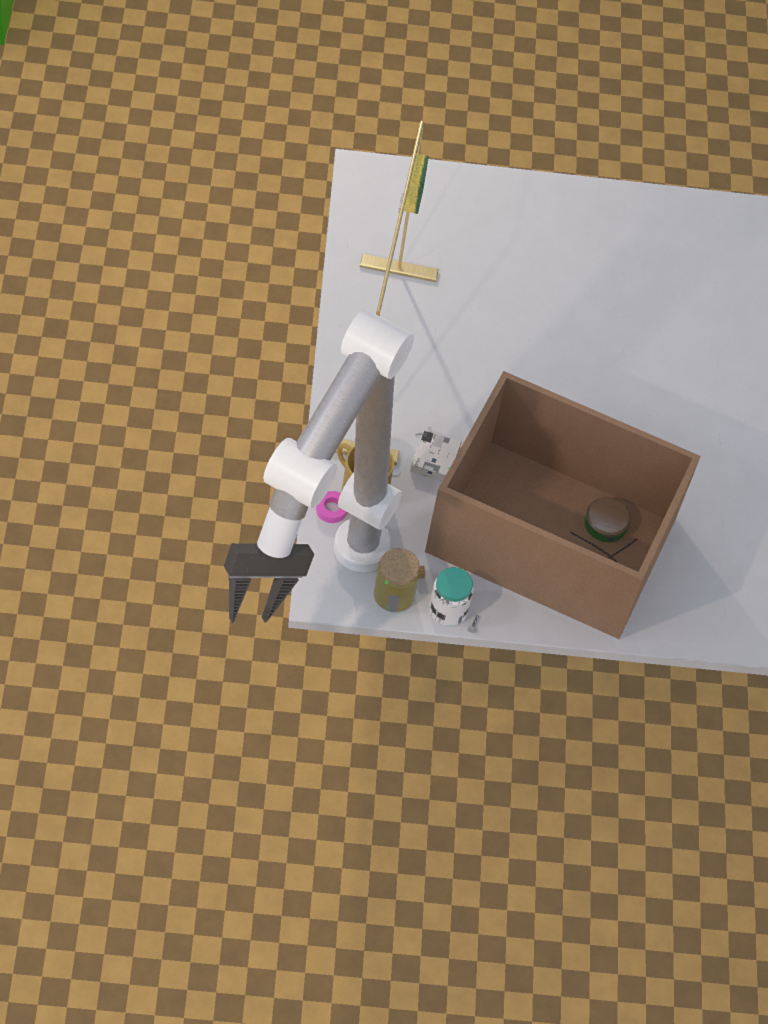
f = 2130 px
[request] I want the depth gap: how far behind the jar located at (x=396, y=580) is the spot at pixel (x=614, y=822)? Round it. Spell it out.
[reply] Eighty centimetres
[request] Tell me: the spot at pixel (x=602, y=899) or the sponge located at (x=416, y=184), which is nearer the camera?
[reply] The sponge located at (x=416, y=184)
[request] The spot at pixel (x=154, y=28) is it farther from camera than the box located at (x=434, y=455)?
[reply] Yes
[request] distance from camera to the can located at (x=607, y=519)? Round it. Spell it out.
[reply] Four hundred five centimetres
[request] Estimate how far from the lens the spot at pixel (x=426, y=236) is. Round it. Spell it out.
[reply] Four hundred forty-three centimetres
[request] Give me the range from the camera to the spot at pixel (x=645, y=463). Round it. Spell it out.
[reply] Four hundred centimetres
[request] Length of the straight line joining the sponge located at (x=416, y=184) and the can located at (x=607, y=519)? Round it. Spell it out.
[reply] Seventy-three centimetres
